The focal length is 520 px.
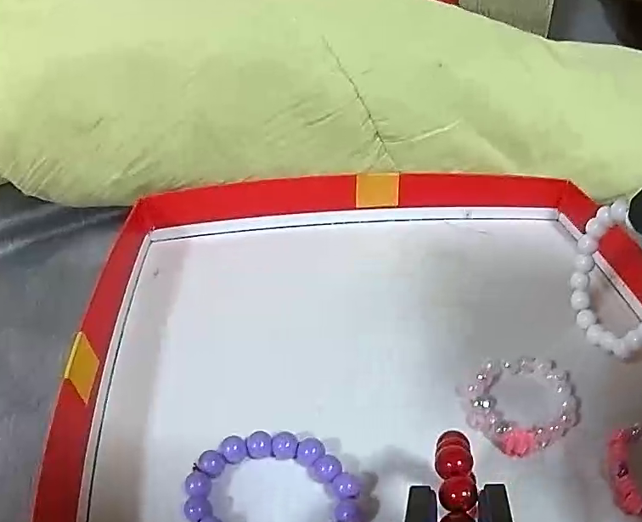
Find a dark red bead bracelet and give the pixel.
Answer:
(454, 464)

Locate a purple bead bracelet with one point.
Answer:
[272,515]

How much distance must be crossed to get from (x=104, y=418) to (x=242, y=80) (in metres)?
0.199

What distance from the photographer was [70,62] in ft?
0.910

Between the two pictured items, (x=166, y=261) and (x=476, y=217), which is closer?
(x=166, y=261)

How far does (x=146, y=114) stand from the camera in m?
0.295

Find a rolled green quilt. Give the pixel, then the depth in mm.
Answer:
(280, 74), 299 mm

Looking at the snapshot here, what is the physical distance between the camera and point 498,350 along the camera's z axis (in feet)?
0.699

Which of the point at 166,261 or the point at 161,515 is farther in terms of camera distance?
the point at 166,261

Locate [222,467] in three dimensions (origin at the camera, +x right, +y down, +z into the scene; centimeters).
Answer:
(-3.7, 6.9, 17.0)

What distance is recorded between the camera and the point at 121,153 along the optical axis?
30.4 centimetres

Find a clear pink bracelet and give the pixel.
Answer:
(522, 409)

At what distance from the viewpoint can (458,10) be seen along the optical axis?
0.338m

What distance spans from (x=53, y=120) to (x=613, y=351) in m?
0.336

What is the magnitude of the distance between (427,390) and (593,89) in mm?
263

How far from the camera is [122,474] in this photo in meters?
0.173

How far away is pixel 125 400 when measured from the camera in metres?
0.203

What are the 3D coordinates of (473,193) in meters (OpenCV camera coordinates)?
(0.091, -0.043, 0.309)

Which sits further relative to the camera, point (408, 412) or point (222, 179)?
point (222, 179)

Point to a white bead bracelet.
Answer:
(620,294)

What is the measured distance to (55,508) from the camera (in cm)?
14.4

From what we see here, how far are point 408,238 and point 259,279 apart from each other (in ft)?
0.284
